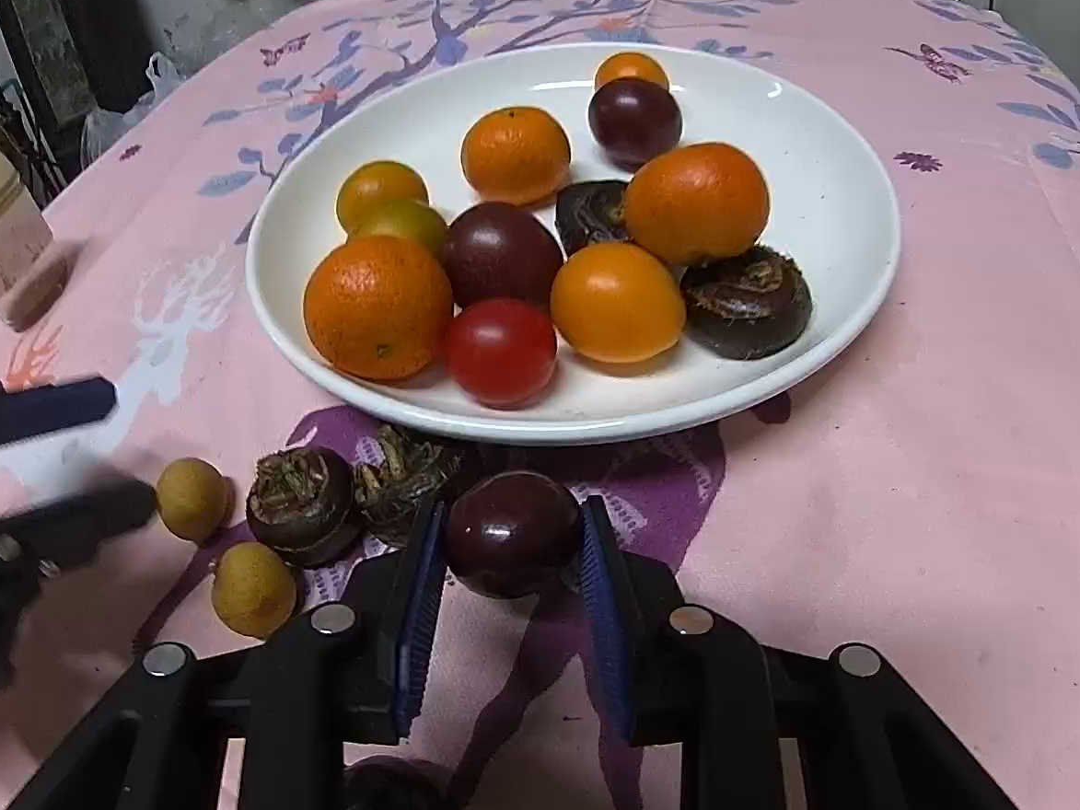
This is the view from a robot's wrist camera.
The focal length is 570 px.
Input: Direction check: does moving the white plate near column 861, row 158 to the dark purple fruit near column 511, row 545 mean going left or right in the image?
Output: Left
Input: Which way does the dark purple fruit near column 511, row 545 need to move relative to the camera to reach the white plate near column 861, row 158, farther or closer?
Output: Farther
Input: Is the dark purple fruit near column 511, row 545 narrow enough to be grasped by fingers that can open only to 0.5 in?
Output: Nope
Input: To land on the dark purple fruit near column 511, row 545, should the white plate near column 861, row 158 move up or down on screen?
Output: Down
